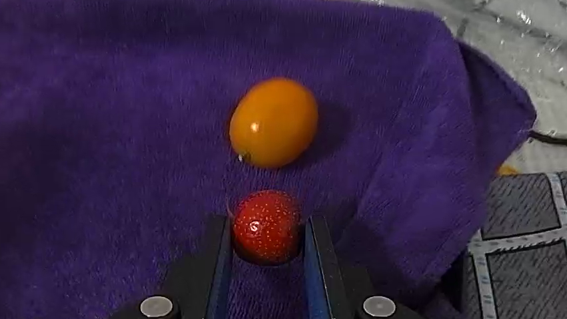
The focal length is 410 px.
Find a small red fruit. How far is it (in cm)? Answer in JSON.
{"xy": [268, 216], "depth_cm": 11.3}
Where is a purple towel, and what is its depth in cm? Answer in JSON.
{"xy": [83, 171], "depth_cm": 16.8}
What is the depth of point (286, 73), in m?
0.192
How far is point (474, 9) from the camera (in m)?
0.222
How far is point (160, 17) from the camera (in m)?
0.205
